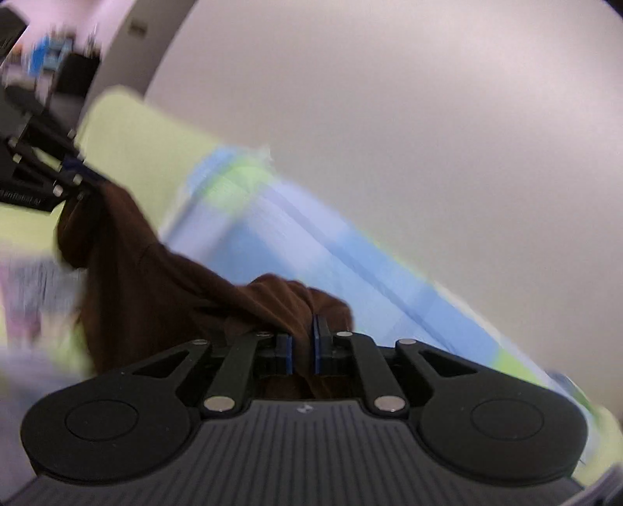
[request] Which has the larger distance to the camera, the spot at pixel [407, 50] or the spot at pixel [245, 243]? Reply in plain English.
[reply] Seen from the camera, of the spot at pixel [407, 50] and the spot at pixel [245, 243] the further one is the spot at pixel [407, 50].
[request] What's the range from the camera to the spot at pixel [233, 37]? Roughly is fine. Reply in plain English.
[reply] Along the camera's viewing axis, the spot at pixel [233, 37] is 80 cm out.
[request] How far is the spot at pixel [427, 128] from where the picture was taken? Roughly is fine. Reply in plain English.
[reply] Seen from the camera, the spot at pixel [427, 128] lies at a depth of 61 cm.
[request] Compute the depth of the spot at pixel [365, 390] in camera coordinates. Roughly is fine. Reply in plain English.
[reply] Along the camera's viewing axis, the spot at pixel [365, 390] is 6 cm out.
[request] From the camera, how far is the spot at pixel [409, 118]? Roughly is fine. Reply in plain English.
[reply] The range from the camera to the spot at pixel [409, 118] is 62 cm.
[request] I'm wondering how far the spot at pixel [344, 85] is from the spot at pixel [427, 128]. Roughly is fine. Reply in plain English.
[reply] distance from the spot at pixel [427, 128] to the spot at pixel [344, 85] is roughly 25 cm
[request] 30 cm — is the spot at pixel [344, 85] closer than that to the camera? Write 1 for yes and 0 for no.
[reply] 0
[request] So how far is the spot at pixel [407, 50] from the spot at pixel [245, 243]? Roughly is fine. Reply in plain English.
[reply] The distance from the spot at pixel [407, 50] to the spot at pixel [245, 243] is 65 cm.
